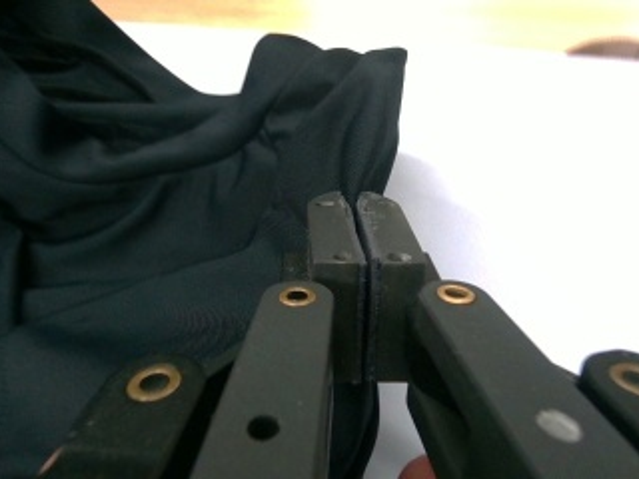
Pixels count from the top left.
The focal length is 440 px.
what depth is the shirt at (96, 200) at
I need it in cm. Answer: It's roughly 19.4 cm from the lens.
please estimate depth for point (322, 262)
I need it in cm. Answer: It's roughly 8.2 cm from the lens.
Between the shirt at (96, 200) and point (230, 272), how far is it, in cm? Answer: Straight line: 7.7 cm.
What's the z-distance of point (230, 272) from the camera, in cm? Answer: About 16.9 cm.
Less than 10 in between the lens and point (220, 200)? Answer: yes
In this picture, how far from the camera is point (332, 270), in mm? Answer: Maybe 82 mm.
